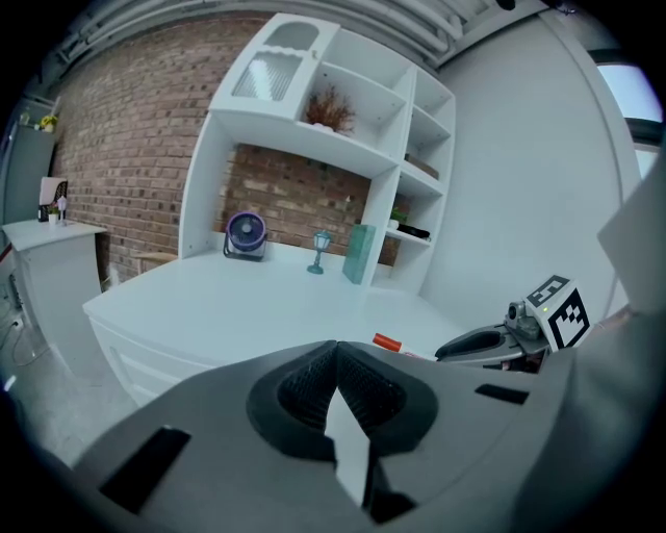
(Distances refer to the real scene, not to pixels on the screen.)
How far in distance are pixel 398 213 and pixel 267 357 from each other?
67.3 centimetres

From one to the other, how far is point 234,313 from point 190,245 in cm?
41.2

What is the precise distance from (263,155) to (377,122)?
0.603 meters

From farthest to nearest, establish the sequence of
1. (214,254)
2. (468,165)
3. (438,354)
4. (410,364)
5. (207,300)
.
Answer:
1. (468,165)
2. (214,254)
3. (207,300)
4. (438,354)
5. (410,364)

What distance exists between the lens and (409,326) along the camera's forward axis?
0.387 meters

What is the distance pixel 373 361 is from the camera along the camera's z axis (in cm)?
7.4

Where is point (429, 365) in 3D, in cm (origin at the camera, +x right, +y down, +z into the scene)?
(4.4, 4.8, 6.0)

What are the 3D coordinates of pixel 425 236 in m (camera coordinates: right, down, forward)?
(0.411, -0.126, 0.661)

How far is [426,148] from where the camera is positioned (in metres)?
0.710

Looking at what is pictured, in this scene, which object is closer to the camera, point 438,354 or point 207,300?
point 438,354

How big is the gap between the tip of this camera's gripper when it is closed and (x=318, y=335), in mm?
189

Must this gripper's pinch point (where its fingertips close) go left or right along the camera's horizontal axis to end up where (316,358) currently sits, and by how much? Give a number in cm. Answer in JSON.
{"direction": "left", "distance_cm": 1.8}

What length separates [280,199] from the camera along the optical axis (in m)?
0.722

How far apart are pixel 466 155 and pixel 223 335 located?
49.72 inches

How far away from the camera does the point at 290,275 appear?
0.563 metres

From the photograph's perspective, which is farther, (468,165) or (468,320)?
(468,165)

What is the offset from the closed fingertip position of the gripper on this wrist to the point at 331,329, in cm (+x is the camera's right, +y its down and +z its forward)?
(-1.6, 8.0, 19.6)

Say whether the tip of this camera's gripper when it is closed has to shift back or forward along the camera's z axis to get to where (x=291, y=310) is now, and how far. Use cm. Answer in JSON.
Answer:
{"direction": "forward", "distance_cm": 23.0}

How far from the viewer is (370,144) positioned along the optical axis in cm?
68.4

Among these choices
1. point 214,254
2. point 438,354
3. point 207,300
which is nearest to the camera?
point 438,354

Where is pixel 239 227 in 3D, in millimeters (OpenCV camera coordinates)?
(-377, -145, 557)

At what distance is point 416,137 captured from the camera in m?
0.670

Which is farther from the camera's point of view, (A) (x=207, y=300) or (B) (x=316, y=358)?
(A) (x=207, y=300)

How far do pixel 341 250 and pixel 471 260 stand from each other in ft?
2.215

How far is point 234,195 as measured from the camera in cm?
65.3

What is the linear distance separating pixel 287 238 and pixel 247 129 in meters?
0.519

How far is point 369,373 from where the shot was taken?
6.8 centimetres
